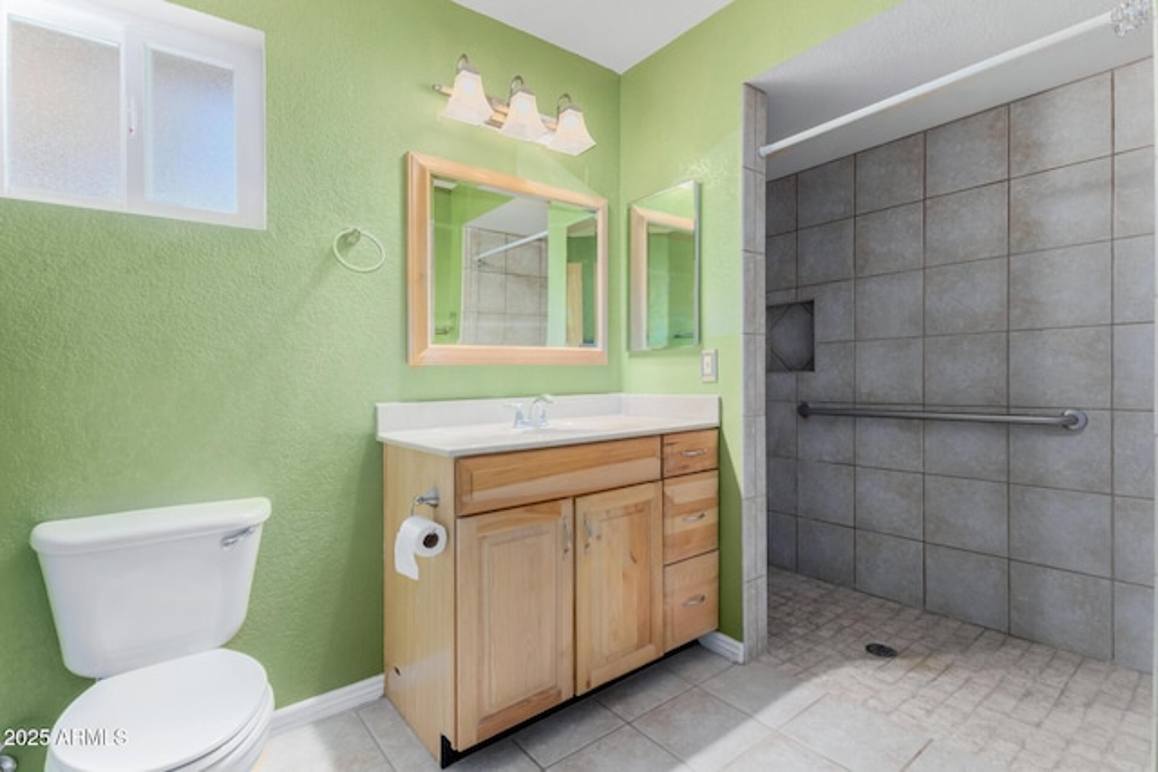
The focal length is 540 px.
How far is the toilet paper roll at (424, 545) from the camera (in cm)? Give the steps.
Edge pixels: (416, 514), (416, 580)
Real span ≈ 17.1 cm
Span in the image = 580 - 514 = 66 px
Distance = focal length · real span / span in the image = 540 · 17.1 / 66 = 139.9 cm
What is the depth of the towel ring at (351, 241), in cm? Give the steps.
Edge pixels: (331, 250), (385, 250)
Real span ≈ 17.6 cm
Span in the image = 385 - 331 = 54 px
Distance = focal length · real span / span in the image = 540 · 17.6 / 54 = 176.0 cm
